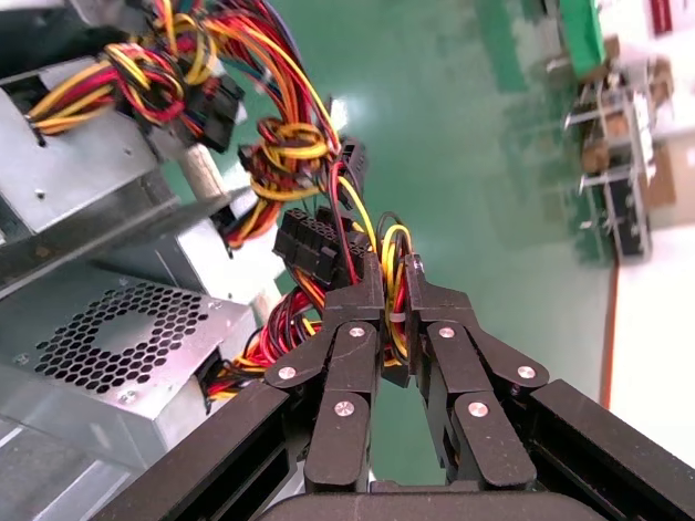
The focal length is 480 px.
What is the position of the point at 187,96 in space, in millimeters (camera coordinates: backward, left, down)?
(-227, 74, -76)

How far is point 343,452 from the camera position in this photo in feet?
0.257

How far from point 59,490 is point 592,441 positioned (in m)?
0.376

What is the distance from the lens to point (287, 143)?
263mm

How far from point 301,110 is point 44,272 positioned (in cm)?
21.7

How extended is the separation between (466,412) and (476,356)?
20mm

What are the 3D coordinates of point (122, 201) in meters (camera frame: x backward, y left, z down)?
(-0.391, 0.181, -0.047)

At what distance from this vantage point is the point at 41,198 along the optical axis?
221 millimetres

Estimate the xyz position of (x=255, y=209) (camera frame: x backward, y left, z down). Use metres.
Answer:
(-0.292, 0.055, -0.031)

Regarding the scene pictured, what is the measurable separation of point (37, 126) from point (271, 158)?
11.1 centimetres

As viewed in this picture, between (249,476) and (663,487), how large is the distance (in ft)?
0.224

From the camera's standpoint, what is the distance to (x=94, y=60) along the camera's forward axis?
0.850ft

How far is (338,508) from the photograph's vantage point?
6.4 centimetres

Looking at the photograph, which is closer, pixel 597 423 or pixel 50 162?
pixel 597 423

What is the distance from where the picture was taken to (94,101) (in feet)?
0.760

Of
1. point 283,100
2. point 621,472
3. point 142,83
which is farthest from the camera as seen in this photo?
point 283,100

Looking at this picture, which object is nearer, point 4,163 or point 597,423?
point 597,423

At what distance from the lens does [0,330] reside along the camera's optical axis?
0.276 m

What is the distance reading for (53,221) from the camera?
0.224 meters

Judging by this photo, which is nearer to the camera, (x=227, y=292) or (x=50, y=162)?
(x=50, y=162)

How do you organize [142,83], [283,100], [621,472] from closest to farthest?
[621,472]
[142,83]
[283,100]

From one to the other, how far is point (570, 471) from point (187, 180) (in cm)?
37.1

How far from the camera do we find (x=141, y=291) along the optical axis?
0.947ft
